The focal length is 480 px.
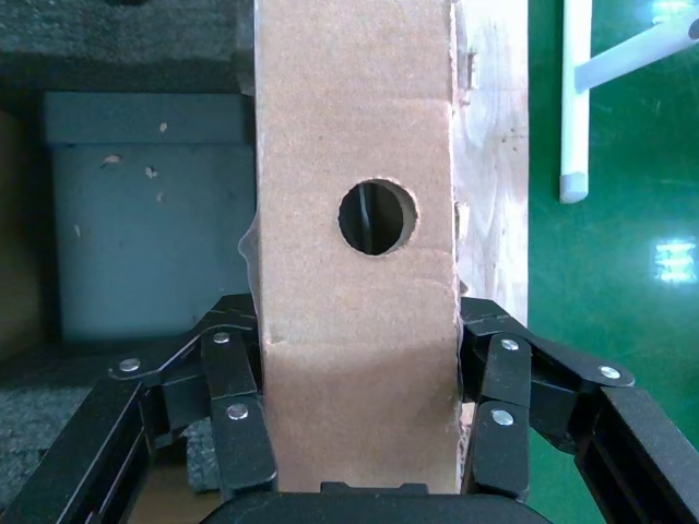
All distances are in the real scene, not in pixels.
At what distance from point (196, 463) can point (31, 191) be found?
0.27m

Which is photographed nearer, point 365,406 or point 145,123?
point 365,406

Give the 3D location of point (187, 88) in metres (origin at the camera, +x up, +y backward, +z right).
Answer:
(0.136, -0.368, -0.128)

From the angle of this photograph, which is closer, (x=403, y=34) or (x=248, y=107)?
(x=403, y=34)

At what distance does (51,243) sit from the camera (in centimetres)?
39.2

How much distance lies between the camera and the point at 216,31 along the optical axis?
1.034 ft

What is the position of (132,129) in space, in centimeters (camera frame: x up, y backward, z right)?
(10.7, -37.4, -17.5)

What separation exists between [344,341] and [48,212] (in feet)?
1.23

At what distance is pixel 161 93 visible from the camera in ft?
1.22

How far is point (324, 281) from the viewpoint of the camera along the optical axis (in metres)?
0.12

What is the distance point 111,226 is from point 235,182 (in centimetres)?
11.0

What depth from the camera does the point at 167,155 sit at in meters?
0.39

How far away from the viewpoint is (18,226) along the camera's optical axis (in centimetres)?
37.5

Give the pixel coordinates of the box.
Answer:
(358,251)

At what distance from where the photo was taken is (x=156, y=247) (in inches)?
15.76

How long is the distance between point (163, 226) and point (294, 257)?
0.32 metres

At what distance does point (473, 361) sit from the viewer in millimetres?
124

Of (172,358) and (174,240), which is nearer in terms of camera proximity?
(172,358)
